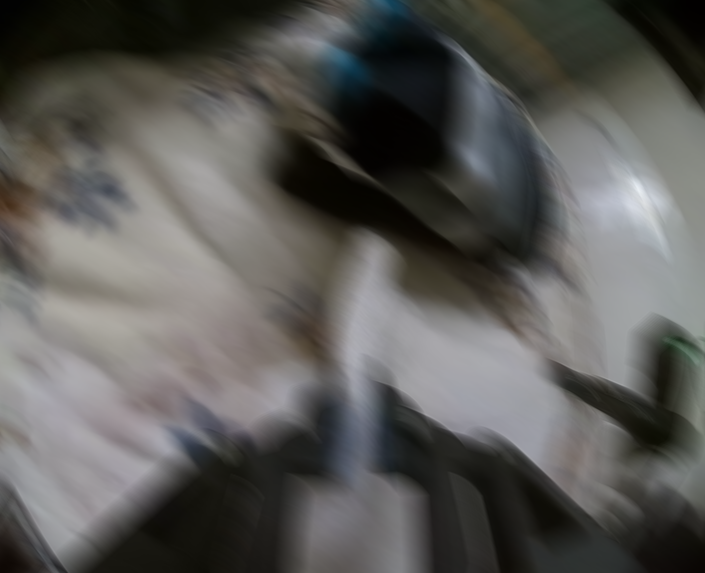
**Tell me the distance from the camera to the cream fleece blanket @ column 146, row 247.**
approx. 13.3 cm

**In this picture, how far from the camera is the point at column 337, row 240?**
approx. 21.0 cm

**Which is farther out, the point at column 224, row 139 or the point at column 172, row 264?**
the point at column 224, row 139

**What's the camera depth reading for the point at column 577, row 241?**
approx. 67.1 cm

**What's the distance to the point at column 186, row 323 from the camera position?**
approx. 14.1 cm

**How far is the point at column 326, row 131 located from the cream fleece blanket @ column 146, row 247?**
approx. 13.4 cm

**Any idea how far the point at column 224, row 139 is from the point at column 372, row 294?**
approx. 17.9 cm

